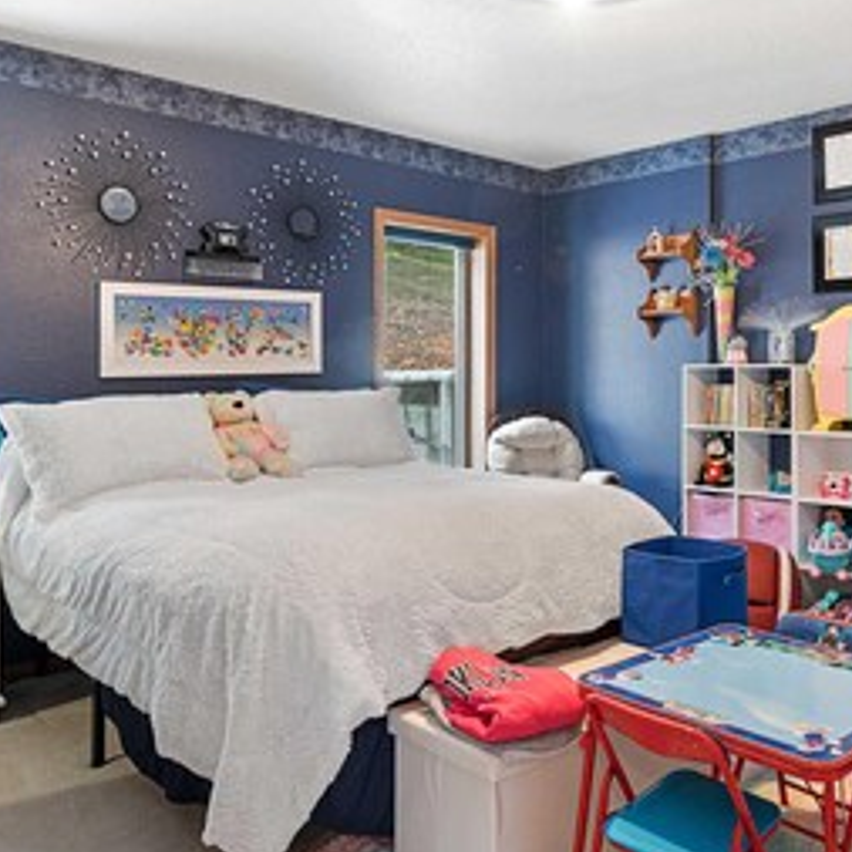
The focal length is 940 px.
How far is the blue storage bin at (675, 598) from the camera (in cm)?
247.1
